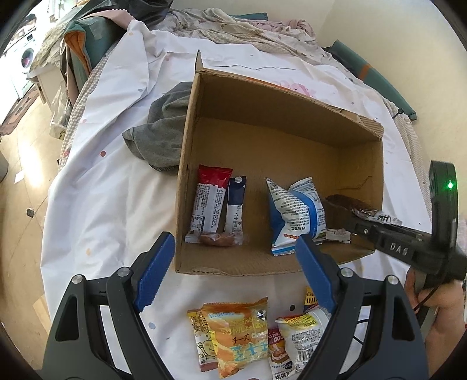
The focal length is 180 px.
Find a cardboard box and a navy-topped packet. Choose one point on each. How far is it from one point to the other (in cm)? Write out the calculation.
Cardboard box: at (263, 137), depth ~ 25.8 cm
Navy-topped packet: at (235, 205), depth ~ 23.1 cm
Difference across the image ~ 10.5 cm
Depth difference = 25.8 - 23.1 = 2.7 cm
Total distance = sqrt(difference across the image**2 + depth difference**2) = sqrt(10.5**2 + 2.7**2) = 10.8 cm
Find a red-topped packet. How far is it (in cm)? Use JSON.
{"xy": [209, 202], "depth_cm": 22.3}
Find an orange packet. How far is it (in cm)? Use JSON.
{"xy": [239, 333], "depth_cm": 14.5}
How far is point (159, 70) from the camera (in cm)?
34.0
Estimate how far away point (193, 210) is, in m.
0.220
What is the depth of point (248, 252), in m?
0.206
